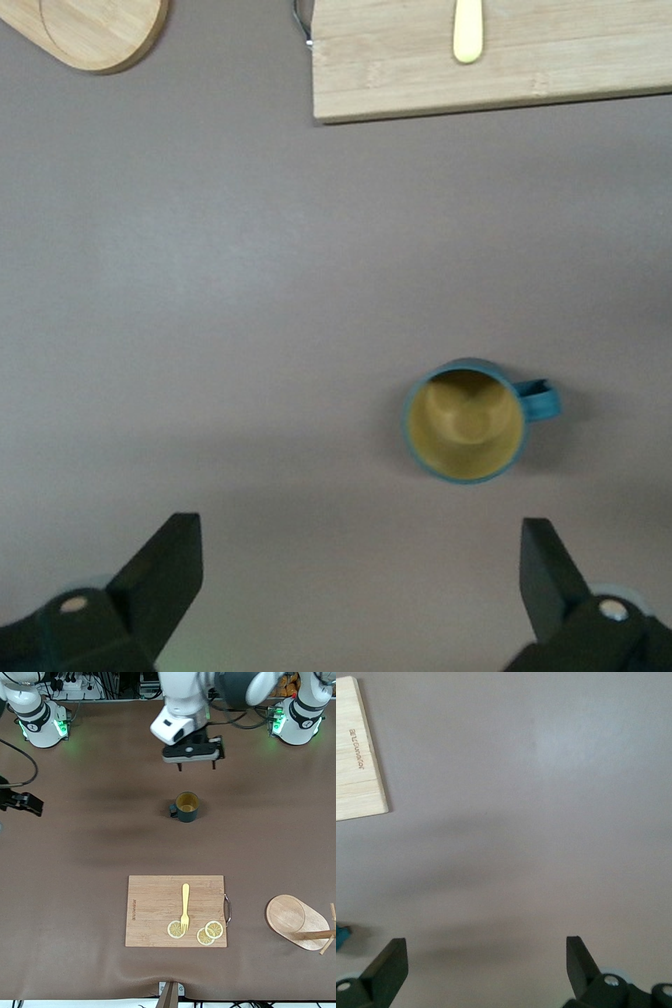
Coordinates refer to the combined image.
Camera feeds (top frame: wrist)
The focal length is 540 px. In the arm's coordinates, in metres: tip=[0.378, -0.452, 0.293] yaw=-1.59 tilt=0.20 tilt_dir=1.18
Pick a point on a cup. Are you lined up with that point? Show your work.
Cup: pixel (465, 424)
Where the gripper would land: (449, 410)
Offset right in the image ≈ 0.013 m
Offset up in the image ≈ -0.012 m
Image right, in the arm's axes = (cos(yaw), sin(yaw)) = (cos(-1.59), sin(-1.59)) = (-0.019, -1.000)
Image up, in the arm's axes = (-sin(yaw), cos(yaw)) = (1.000, -0.019)
Move = offset right × image right + offset up × image up = 0.013 × (-0.019, -1.000) + (-0.012) × (1.000, -0.019) = (-0.012, -0.013) m
Target = tip + move = (0.378, -0.452) + (-0.012, -0.013) = (0.366, -0.465) m
Length of the move = √((-0.012)² + (-0.013)²) = 0.018 m
Lined up (within 0.02 m)? 0.018 < 0.02, so yes
